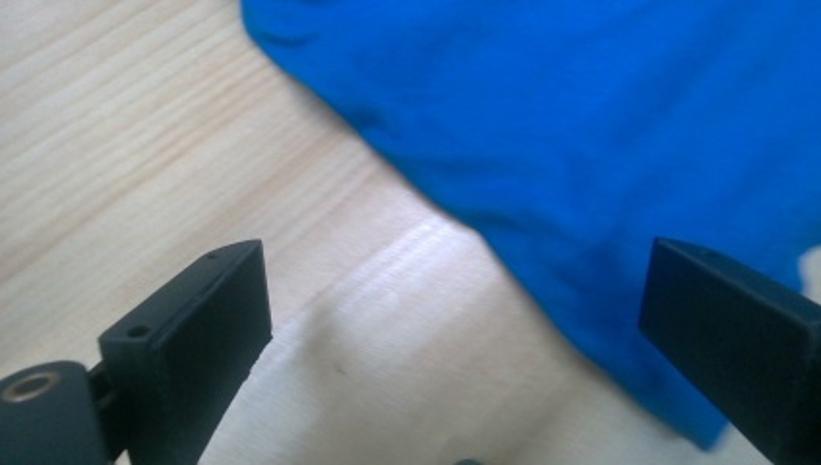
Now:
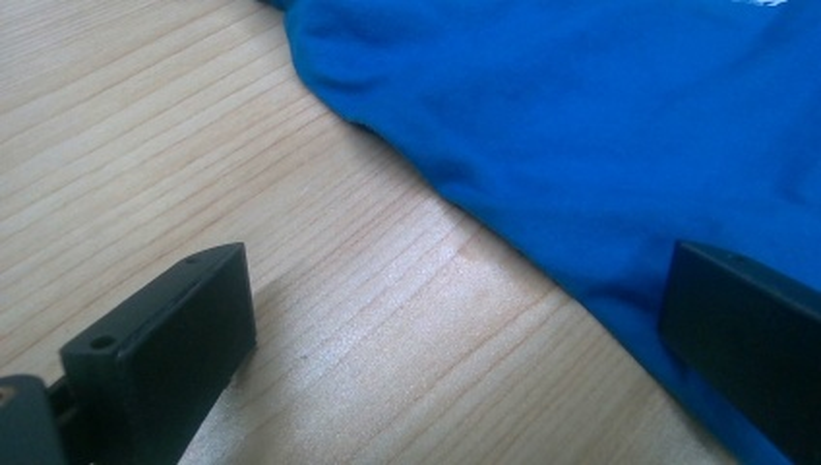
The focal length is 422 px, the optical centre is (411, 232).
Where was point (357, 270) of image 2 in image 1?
[288, 193]
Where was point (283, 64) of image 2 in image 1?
[233, 20]
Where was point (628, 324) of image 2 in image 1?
[497, 233]
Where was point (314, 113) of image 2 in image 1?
[259, 64]
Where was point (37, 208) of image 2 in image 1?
[40, 147]
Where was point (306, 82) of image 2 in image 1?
[252, 36]
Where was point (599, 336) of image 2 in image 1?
[474, 243]
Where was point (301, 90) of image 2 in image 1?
[248, 43]
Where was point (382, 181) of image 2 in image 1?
[312, 121]
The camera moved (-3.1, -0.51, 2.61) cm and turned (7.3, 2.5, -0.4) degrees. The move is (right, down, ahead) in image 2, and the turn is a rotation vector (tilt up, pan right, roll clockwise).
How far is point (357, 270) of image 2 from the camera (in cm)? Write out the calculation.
In image 1: (288, 193)
Lens distortion: small
With the camera's turn undone = (288, 193) rotated by (-7.3, -2.5, 0.4) degrees = (268, 246)
Shift in x = 268 − 357 = -89 px
Pixels from centre = 268 − 411 = -143 px
Depth = (focal length × move right − pixels from centre × move ahead) / shift = (422 × (-3.1) − (-143) × 2.61) / (-89) = (-1308.2 − (-373.23)) / (-89) = -934.97 / (-89) = 10.5 cm
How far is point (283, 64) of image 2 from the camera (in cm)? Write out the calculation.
In image 1: (233, 20)
Lens distortion: small
With the camera's turn undone = (233, 20) rotated by (-7.3, -2.5, 0.4) degrees = (222, 79)
Shift in x = 222 − 283 = -61 px
Pixels from centre = 222 − 411 = -189 px
Depth = (focal length × move right − pixels from centre × move ahead) / shift = (422 × (-3.1) − (-189) × 2.61) / (-61) = (-1308.2 − (-493.29)) / (-61) = -814.91 / (-61) = 13.4 cm
